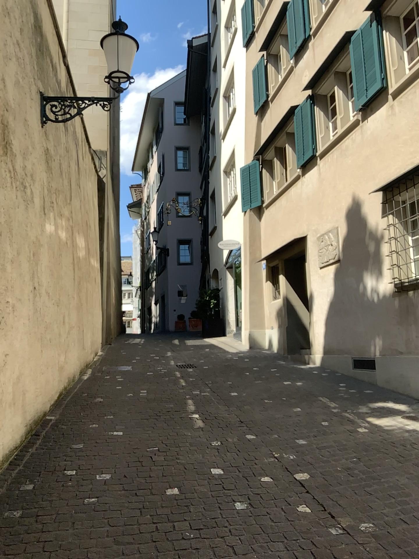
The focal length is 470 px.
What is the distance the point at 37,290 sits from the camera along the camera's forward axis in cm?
470

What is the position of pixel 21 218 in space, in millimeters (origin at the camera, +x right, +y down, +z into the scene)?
(-1769, -558, 4387)

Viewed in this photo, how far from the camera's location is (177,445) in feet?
14.0

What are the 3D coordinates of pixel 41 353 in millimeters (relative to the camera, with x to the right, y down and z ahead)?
(-1697, 762, 4699)

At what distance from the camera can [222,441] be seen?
4414 millimetres

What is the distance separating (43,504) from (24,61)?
415 cm

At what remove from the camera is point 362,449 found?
4156 mm

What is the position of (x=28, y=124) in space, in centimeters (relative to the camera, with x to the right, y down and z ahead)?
(-182, -154, 469)

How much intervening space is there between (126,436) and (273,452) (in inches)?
54.9

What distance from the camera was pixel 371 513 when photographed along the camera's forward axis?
305 centimetres

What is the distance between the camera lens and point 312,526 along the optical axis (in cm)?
289

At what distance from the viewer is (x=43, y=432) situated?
14.7ft

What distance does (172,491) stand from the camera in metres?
3.32

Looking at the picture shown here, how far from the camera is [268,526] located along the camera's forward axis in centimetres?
288

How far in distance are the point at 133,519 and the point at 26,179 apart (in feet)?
10.5
